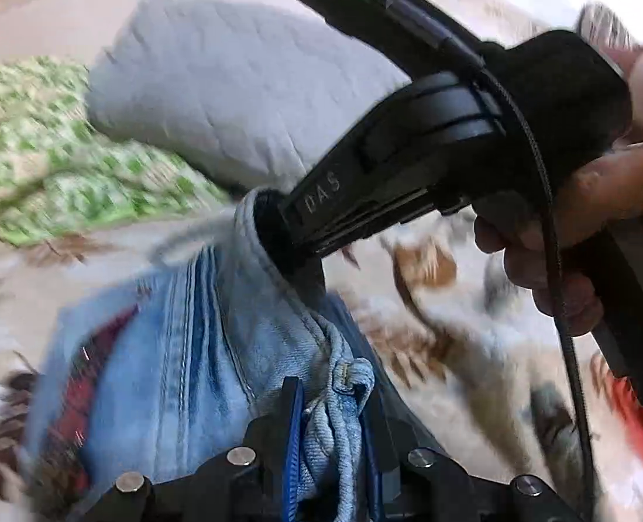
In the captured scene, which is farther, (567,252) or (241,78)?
(241,78)

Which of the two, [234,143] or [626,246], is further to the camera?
[234,143]

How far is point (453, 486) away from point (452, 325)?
24.5 cm

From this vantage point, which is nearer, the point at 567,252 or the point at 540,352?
the point at 567,252

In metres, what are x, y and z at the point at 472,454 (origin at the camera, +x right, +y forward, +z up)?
(0.103, 0.202, -0.129)

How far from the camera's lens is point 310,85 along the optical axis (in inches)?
19.86

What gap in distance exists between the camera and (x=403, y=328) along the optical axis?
0.319m

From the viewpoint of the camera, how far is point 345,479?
8.0 cm

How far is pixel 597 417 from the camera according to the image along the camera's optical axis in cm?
23.4

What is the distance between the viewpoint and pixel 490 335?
25.0 centimetres

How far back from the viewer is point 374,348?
29.1 cm

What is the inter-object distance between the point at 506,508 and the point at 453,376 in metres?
0.226

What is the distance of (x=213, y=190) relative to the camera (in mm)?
508

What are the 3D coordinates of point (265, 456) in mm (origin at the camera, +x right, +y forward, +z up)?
(-13, 76, -46)

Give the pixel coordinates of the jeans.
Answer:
[188, 358]

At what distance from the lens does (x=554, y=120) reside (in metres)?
0.065

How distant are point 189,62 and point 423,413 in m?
0.567

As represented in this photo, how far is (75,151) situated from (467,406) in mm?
554
